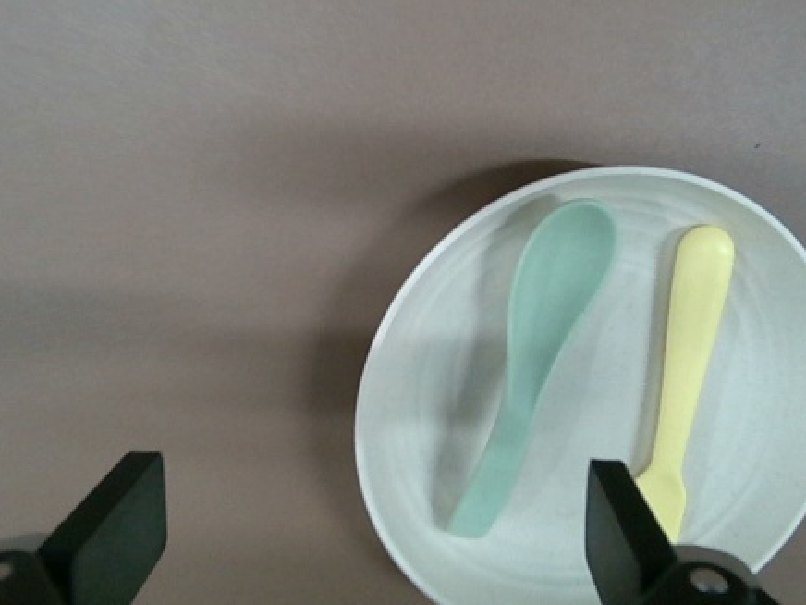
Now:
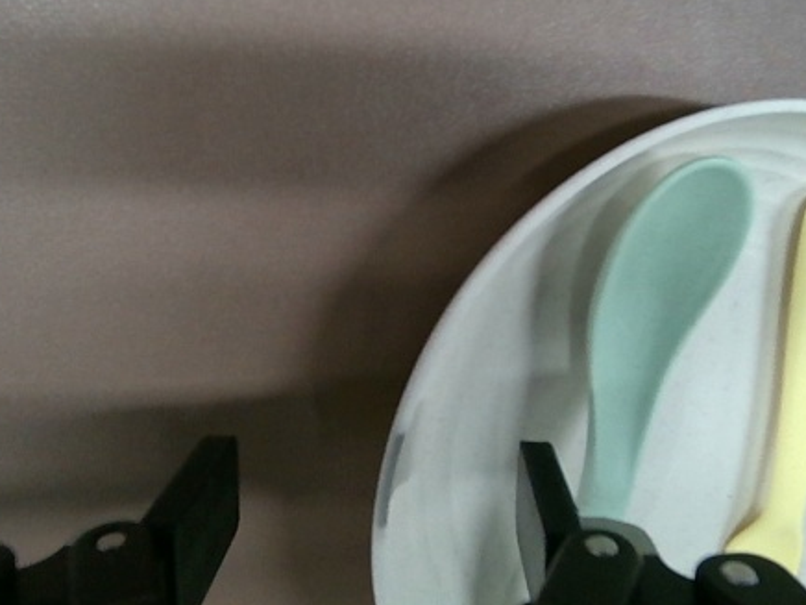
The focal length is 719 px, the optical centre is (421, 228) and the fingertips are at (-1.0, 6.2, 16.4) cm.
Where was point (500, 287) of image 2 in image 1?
[452, 274]
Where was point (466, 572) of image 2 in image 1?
[427, 481]
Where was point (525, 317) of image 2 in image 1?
[473, 299]
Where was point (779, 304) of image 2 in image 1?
[664, 308]
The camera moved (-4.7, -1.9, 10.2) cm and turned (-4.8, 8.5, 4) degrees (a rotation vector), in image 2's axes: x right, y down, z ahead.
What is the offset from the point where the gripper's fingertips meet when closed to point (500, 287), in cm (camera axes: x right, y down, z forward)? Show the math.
Match in image 1: (452, 274)
Lens distortion: small
With the camera's turn undone = (452, 274) rotated by (4.8, -8.5, -4) degrees = (346, 215)
Parallax in x = 346 - 500 = -154 px
Pixels from centre = 346 - 421 = -75 px
Depth = (focal length * move right - pixels from centre * move ahead) / parallax = (719 * (-4.7) - (-75) * 10.2) / (-154) = (-3379.3 - (-765)) / (-154) = -2614.3 / (-154) = 17.0 cm
Right of the camera = (x - centre x) * depth / focal length = (500 - 421) * 17.0 / 719 = 1.9 cm
Down from the camera = (y - centre y) * depth / focal length = (287 - 228) * 17.0 / 719 = 1.4 cm
Offset = (right, down, depth) - fingertips = (1.9, 1.4, 17.0) - (-1.0, 6.2, 16.4) = (2.9, -4.8, 0.6) cm
Between the fingers? no
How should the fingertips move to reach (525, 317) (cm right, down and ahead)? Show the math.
Match in image 1: (473, 299)
Lens distortion: small
With the camera's turn undone = (473, 299) rotated by (4.8, -8.5, -4) degrees = (369, 238)
Parallax in x = 369 - 525 = -156 px
Pixels from centre = 369 - 421 = -52 px
Depth = (focal length * move right - pixels from centre * move ahead) / parallax = (719 * (-4.7) - (-52) * 10.2) / (-156) = (-3379.3 - (-530.4)) / (-156) = -2848.9 / (-156) = 18.3 cm
Right of the camera = (x - centre x) * depth / focal length = (525 - 421) * 18.3 / 719 = 2.6 cm
Down from the camera = (y - centre y) * depth / focal length = (317 - 228) * 18.3 / 719 = 2.3 cm
Offset = (right, down, depth) - fingertips = (2.6, 2.3, 18.3) - (-1.0, 6.2, 16.4) = (3.6, -3.9, 1.9) cm
Between the fingers? no
